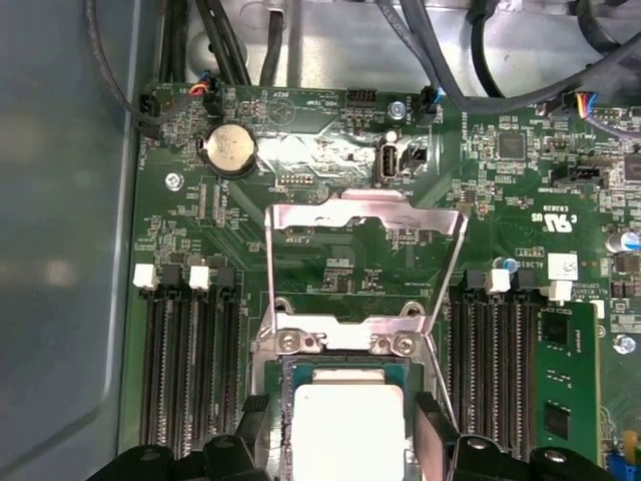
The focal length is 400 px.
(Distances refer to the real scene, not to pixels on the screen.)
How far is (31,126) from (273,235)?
0.09m

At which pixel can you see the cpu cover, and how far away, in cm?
(300, 215), 16.6 cm

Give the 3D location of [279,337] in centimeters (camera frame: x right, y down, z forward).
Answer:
(-1.5, 3.7, 15.8)

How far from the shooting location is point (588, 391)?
0.450 ft

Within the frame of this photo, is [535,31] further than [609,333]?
Yes

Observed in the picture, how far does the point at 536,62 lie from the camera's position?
7.63 inches

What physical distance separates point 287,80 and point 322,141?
4.1 cm

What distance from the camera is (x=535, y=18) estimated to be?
0.645ft

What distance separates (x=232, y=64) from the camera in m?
0.18

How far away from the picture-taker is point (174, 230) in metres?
0.17

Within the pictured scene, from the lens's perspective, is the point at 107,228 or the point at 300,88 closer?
the point at 107,228

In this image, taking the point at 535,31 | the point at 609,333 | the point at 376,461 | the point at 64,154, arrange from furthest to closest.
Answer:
1. the point at 535,31
2. the point at 609,333
3. the point at 376,461
4. the point at 64,154

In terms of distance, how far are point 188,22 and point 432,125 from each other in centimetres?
12.7

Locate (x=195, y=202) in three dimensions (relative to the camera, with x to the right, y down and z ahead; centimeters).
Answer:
(-5.2, -1.8, 16.7)

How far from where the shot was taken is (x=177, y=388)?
0.16 metres

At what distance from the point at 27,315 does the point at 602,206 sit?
219mm

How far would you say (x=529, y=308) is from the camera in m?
0.16

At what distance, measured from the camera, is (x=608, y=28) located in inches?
7.83

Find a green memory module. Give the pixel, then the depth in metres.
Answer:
(566, 381), 0.145 metres

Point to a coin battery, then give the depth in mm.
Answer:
(228, 148), 164 mm
